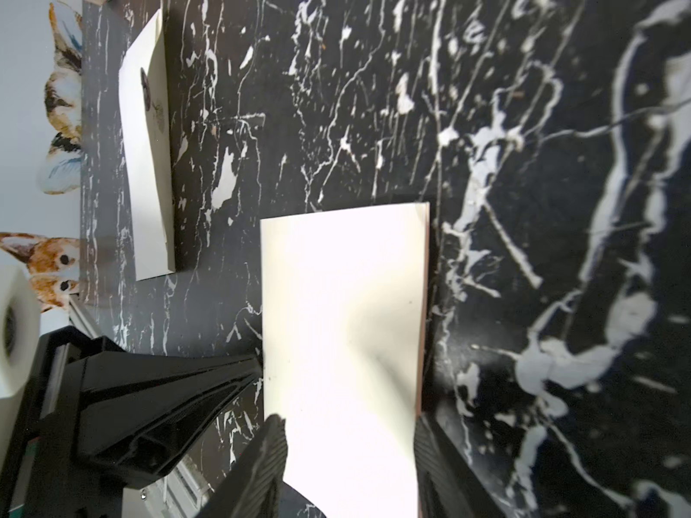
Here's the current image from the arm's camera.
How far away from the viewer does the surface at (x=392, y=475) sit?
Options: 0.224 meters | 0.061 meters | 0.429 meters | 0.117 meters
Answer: 0.117 meters
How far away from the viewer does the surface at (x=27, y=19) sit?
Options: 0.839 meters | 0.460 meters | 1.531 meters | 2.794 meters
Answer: 0.460 meters
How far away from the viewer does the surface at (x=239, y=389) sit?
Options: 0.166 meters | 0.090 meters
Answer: 0.166 meters
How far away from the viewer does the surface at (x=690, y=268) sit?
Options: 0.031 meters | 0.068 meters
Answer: 0.068 meters
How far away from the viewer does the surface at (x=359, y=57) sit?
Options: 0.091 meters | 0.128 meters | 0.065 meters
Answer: 0.128 meters
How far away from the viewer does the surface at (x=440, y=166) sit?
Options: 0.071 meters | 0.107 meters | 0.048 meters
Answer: 0.107 meters
